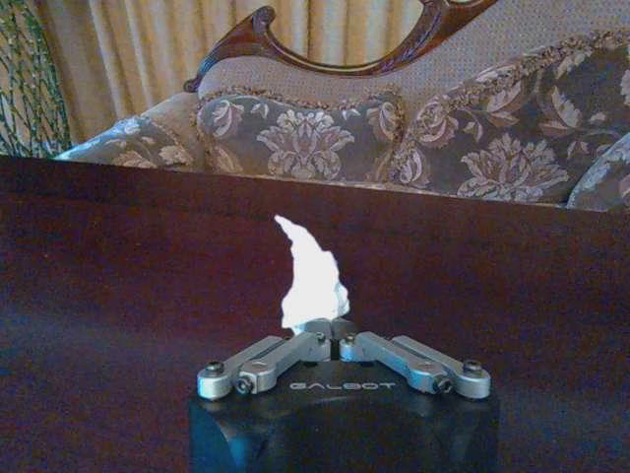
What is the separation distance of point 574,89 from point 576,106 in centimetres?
4.9

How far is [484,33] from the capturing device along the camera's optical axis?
1249 mm

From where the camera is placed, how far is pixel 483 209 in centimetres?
34.3

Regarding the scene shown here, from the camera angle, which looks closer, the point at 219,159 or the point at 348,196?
the point at 348,196

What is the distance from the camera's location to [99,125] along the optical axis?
7.558 ft

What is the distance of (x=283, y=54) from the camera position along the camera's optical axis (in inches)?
56.38

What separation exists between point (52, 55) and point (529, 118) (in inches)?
93.61

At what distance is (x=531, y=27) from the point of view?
3.893 ft

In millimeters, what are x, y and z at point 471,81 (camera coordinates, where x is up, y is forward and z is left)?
(488, 1182, -494)

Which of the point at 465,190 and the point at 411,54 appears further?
the point at 411,54

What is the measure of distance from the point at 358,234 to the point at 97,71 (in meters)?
2.372

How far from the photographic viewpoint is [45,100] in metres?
1.640

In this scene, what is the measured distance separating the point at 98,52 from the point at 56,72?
308 mm

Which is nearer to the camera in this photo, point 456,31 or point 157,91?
point 456,31

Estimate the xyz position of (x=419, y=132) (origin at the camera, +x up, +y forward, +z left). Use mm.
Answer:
(336, 1209, -342)

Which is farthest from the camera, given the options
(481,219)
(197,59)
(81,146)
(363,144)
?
(197,59)

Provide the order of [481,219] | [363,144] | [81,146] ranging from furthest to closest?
1. [363,144]
2. [81,146]
3. [481,219]

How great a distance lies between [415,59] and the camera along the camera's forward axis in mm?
1353

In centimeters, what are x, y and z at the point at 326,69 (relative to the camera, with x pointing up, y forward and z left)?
(63.4, 143.3, -5.7)

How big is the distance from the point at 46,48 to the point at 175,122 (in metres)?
0.780

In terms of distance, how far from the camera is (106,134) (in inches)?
44.30

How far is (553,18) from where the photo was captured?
1163 millimetres

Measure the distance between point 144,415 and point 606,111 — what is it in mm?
1332
